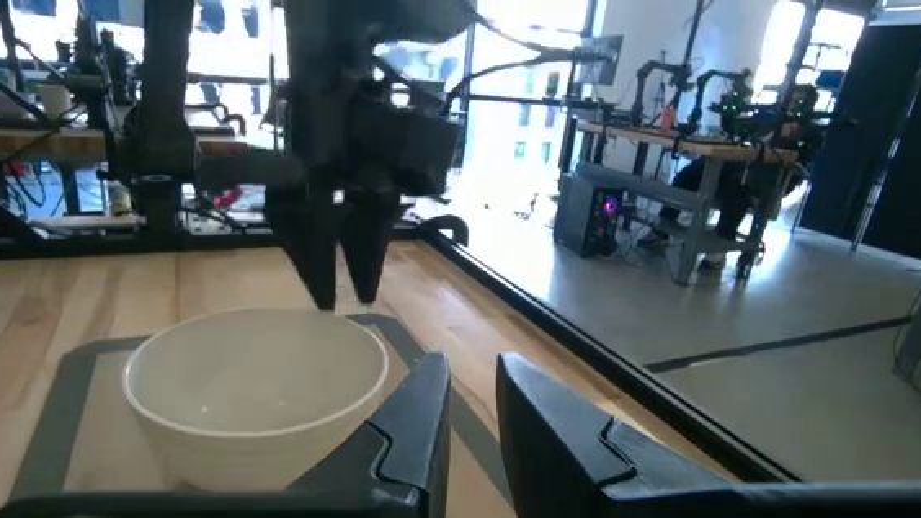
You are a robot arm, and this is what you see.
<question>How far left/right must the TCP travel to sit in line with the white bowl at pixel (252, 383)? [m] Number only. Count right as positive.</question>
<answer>-0.135</answer>
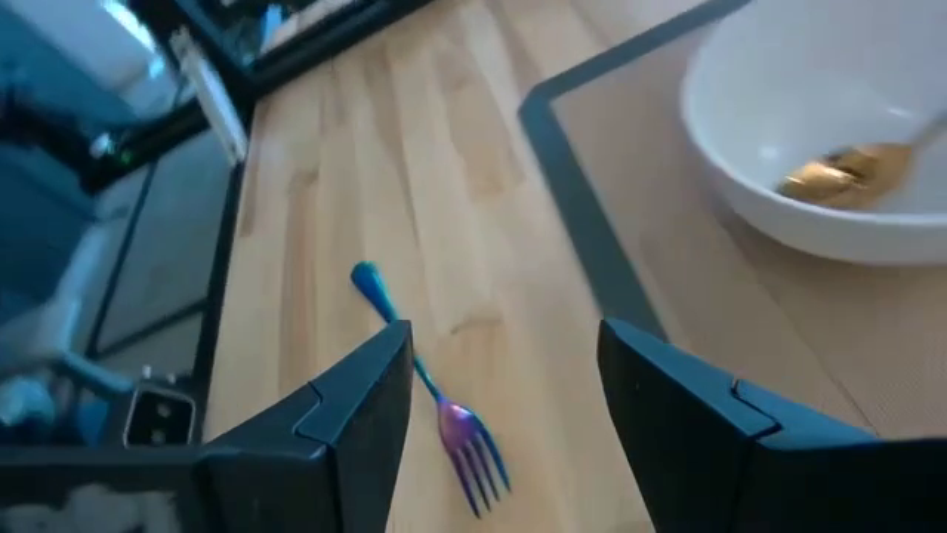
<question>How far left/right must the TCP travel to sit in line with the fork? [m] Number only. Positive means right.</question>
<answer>-0.013</answer>
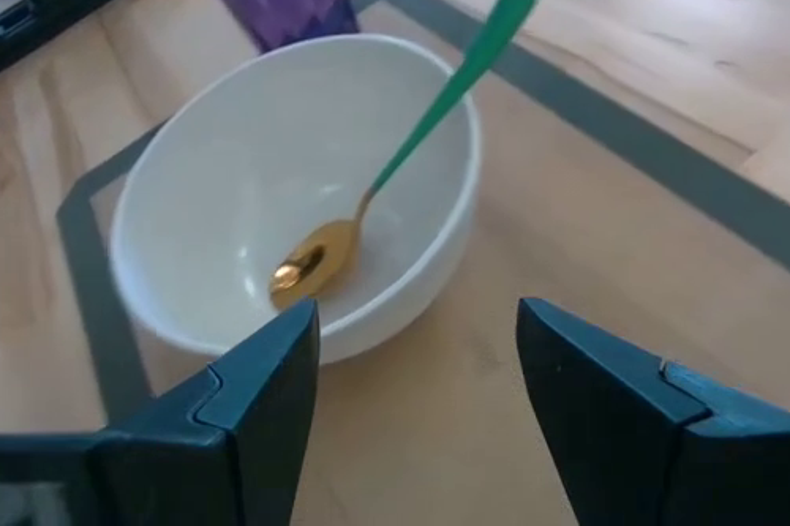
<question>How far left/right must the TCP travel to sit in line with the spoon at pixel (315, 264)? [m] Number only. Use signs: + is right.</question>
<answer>-0.040</answer>
